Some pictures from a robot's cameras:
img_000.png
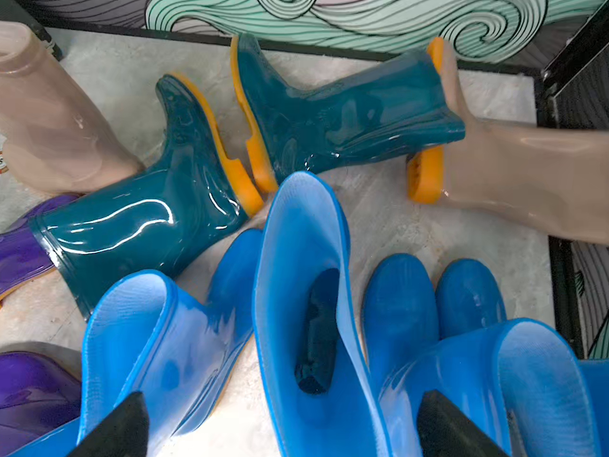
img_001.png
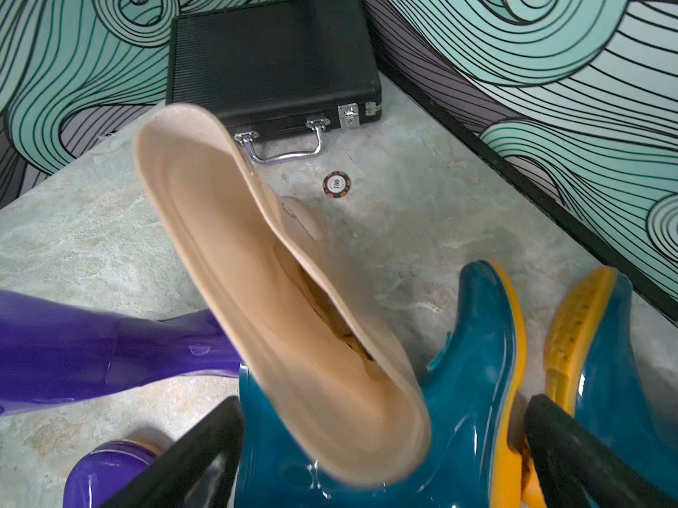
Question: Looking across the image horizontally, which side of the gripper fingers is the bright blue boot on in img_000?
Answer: left

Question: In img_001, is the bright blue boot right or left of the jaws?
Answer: right

